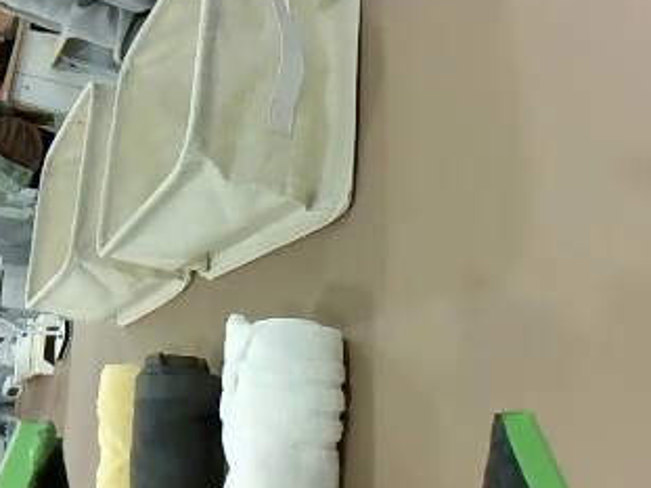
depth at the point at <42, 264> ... 38.6 inches
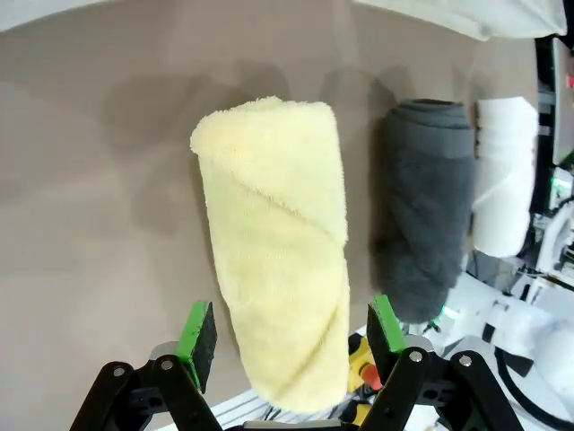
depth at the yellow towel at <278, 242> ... 6.4 inches
